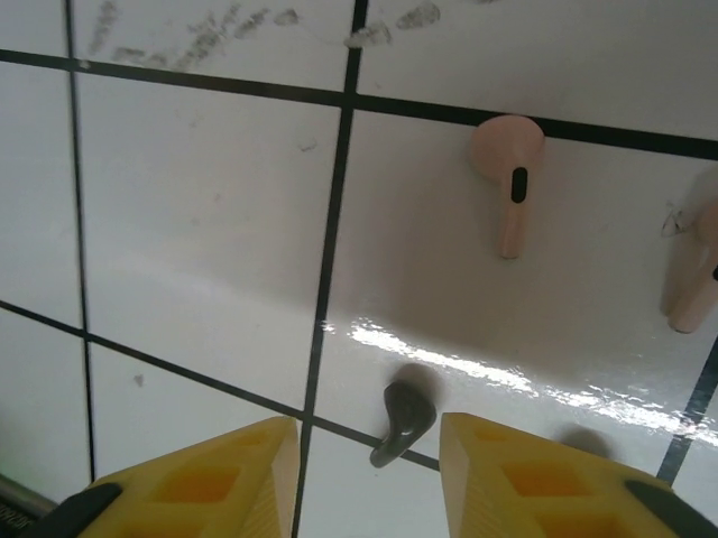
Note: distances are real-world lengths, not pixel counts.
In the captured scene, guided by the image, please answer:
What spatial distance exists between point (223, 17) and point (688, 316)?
14.1cm

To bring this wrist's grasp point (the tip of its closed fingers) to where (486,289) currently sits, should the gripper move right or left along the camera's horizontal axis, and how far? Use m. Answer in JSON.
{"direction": "right", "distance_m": 0.032}

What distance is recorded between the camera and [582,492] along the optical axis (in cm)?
6.2

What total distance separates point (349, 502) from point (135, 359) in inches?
3.81

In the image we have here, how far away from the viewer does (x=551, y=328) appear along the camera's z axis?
4.46 inches

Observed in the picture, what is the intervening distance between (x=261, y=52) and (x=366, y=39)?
0.031m

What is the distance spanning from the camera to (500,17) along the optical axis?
100 mm

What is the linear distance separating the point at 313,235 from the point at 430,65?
0.055m

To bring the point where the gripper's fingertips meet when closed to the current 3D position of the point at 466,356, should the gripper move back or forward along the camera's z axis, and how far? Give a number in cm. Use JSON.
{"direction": "forward", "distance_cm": 3.0}

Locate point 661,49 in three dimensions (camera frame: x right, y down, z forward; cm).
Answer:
(6.3, -4.7, 9.2)

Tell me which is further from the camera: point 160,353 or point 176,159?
point 160,353

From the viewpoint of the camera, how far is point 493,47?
0.102 meters

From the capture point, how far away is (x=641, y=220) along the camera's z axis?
0.100 metres

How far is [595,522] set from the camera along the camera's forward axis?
0.057 metres

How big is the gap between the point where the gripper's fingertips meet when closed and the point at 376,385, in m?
0.043

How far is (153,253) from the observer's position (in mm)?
154

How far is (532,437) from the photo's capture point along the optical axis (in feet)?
0.251

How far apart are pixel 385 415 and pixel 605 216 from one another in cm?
8.3

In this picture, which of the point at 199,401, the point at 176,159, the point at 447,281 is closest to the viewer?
the point at 447,281

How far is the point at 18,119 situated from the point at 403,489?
7.41 inches

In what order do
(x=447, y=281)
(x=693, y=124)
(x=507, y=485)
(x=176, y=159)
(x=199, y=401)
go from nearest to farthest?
(x=507, y=485)
(x=693, y=124)
(x=447, y=281)
(x=176, y=159)
(x=199, y=401)

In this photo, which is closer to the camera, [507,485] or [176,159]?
[507,485]

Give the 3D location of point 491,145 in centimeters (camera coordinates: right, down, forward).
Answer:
(3.0, -2.9, 10.1)

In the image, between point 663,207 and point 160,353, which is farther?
point 160,353

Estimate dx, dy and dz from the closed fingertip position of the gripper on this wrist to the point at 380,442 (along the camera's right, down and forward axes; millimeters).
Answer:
(5, 19, 46)

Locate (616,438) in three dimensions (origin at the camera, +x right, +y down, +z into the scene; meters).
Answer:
(0.067, 0.043, 0.114)

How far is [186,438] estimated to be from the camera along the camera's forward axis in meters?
0.171
